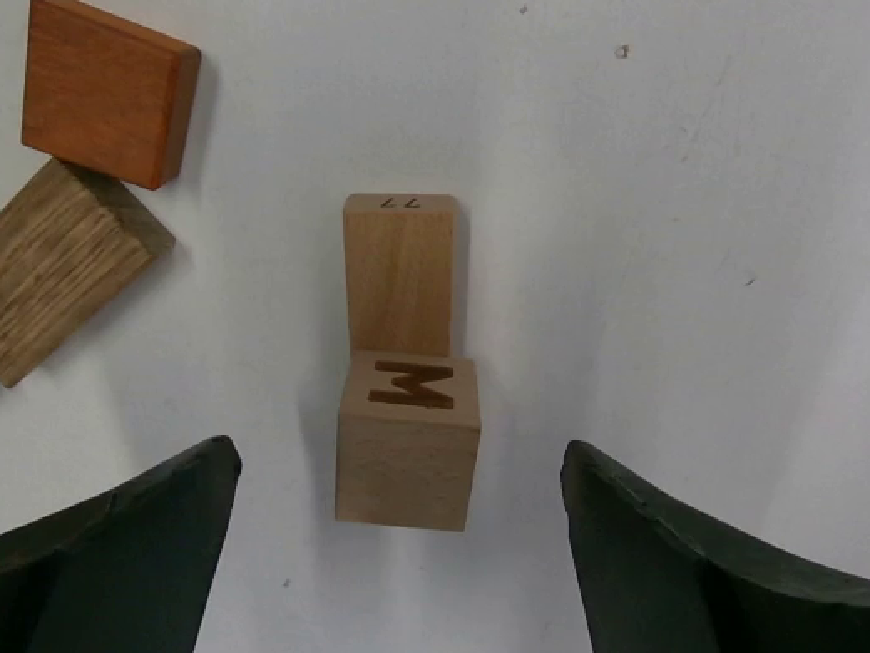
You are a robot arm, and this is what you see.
Which side edge of the image does the reddish-brown block seen at (111,82) fail to be nearer to than the grainy tan block seen at (409,441), left or right?
A: right
B: left
A: right
If you subtract the horizontal image position of the reddish-brown block seen at (111,82) from that of the grainy tan block seen at (409,441), measured from the left edge, is the result positive?
A: no
B: yes
B: yes
